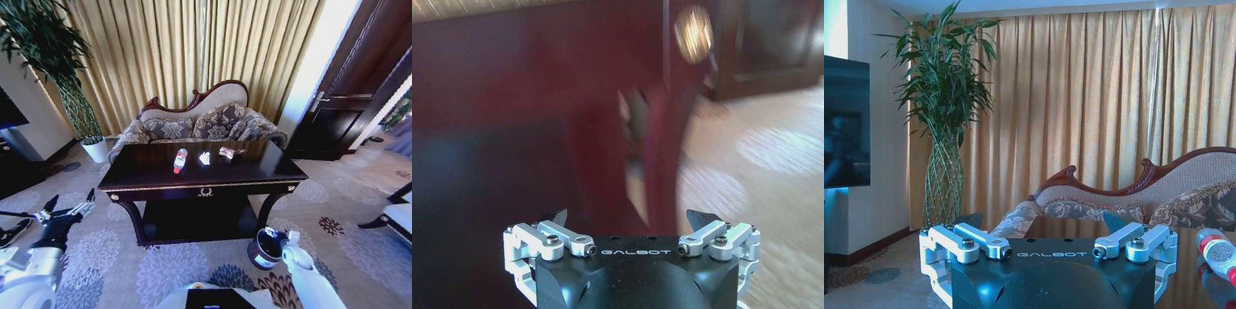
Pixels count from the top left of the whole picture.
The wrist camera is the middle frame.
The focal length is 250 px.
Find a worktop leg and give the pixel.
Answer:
[660,128]

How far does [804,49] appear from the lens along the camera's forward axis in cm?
161.4

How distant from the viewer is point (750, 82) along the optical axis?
1635mm

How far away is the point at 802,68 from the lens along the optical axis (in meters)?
1.66

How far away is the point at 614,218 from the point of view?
2.824ft
